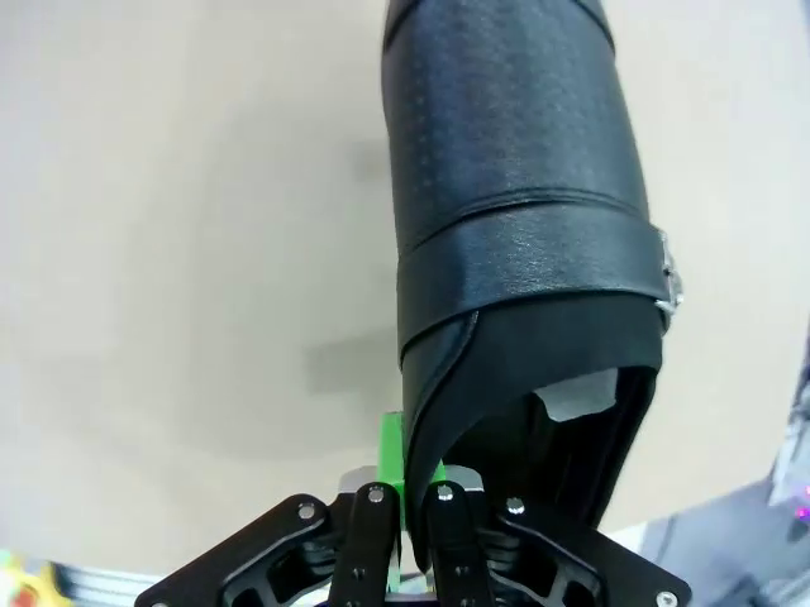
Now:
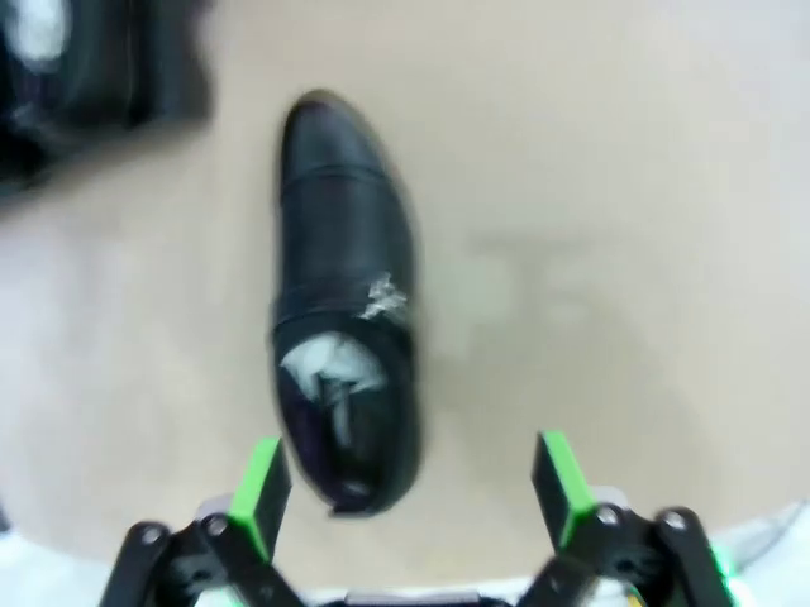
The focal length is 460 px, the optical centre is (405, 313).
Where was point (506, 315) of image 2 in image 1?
[104, 293]
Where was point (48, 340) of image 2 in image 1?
out of view
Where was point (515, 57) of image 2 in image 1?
out of view
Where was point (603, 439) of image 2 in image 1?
[228, 451]
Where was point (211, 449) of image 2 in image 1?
out of view
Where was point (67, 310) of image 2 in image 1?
out of view
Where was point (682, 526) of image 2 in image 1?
on the gripper
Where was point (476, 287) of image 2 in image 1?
[74, 258]
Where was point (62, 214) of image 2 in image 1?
out of view
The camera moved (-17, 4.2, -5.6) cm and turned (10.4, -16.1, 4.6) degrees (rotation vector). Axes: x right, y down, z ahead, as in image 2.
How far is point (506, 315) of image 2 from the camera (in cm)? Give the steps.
Match in image 1: (104, 293)
Lens distortion: too large to triangulate
Depth ≈ 31.1 cm
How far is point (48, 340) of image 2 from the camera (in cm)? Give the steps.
Match in image 1: out of view, so can't triangulate
Depth ≈ 37.3 cm
